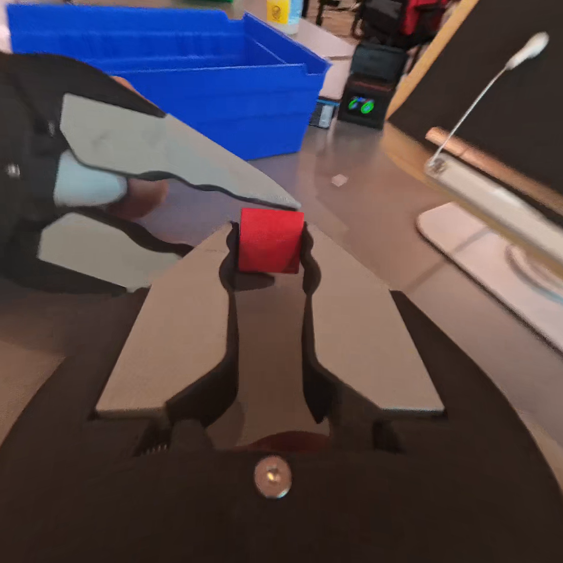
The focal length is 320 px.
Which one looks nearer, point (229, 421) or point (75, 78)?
point (75, 78)

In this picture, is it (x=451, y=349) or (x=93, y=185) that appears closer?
(x=451, y=349)

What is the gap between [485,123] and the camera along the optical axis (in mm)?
217

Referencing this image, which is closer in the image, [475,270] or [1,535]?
[1,535]

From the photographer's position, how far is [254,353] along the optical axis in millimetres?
216

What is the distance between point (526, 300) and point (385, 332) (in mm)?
266

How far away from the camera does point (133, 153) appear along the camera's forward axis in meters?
0.122

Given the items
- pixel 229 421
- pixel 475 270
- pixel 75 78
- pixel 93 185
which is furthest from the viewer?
pixel 475 270

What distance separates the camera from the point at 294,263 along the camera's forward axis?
0.131m

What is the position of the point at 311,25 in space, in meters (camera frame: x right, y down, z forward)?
(0.081, -0.690, 0.812)

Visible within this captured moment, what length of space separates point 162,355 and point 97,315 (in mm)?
171

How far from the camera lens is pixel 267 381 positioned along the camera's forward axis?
20.6 centimetres

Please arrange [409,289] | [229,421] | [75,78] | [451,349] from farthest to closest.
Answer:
1. [409,289]
2. [229,421]
3. [75,78]
4. [451,349]

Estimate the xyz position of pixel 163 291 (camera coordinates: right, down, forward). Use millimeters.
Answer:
(-34, 2, 93)

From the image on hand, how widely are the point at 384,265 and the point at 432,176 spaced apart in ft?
0.280

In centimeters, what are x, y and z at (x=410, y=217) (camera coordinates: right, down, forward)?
(13.4, -6.8, 33.5)

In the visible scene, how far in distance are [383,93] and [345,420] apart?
474 mm

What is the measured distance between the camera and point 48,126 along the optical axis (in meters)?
0.122

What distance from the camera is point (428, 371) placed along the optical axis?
0.242ft

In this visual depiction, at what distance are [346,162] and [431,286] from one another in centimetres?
19.4

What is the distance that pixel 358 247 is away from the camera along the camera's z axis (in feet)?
0.973

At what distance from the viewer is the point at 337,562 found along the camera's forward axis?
0.045 metres

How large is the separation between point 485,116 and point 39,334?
12.92 inches
